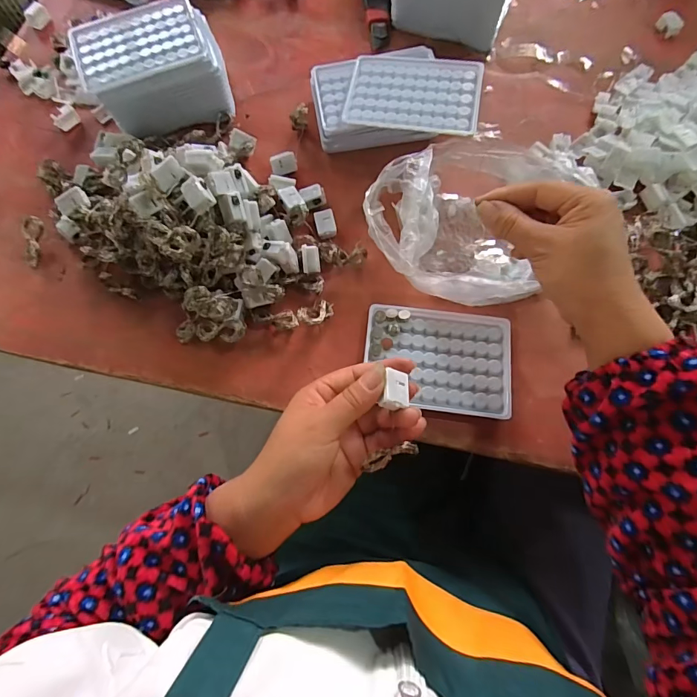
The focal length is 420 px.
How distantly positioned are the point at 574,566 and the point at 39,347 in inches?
21.71

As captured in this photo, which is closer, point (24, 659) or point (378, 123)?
point (24, 659)

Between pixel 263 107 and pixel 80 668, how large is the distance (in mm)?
528

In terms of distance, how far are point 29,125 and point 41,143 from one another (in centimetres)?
3.7

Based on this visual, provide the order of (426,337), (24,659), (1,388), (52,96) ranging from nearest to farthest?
(24,659) → (426,337) → (52,96) → (1,388)

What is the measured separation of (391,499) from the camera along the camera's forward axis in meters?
0.44

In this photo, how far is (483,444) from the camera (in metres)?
0.37

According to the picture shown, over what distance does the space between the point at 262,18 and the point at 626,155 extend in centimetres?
46.2

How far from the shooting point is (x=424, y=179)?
15.05 inches

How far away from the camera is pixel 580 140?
462 mm

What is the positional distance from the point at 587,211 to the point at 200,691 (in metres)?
0.35

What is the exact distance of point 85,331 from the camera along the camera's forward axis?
394 mm

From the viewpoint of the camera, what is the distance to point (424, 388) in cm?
37.2

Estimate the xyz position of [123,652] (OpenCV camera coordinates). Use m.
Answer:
(-0.127, 0.171, 0.230)

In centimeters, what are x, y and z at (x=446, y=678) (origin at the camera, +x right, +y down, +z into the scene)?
(5.4, 18.4, 23.6)

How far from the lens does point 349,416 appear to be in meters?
0.28

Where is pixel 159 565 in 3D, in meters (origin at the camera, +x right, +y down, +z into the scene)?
(-0.128, 0.146, 0.276)

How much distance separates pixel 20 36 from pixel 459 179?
0.57 m

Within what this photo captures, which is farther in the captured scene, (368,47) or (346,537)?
(368,47)

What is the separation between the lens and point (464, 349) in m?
0.39

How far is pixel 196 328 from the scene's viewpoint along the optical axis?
382 millimetres

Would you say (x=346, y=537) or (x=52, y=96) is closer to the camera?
(x=346, y=537)

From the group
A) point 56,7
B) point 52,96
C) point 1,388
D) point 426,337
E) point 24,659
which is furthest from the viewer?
point 1,388
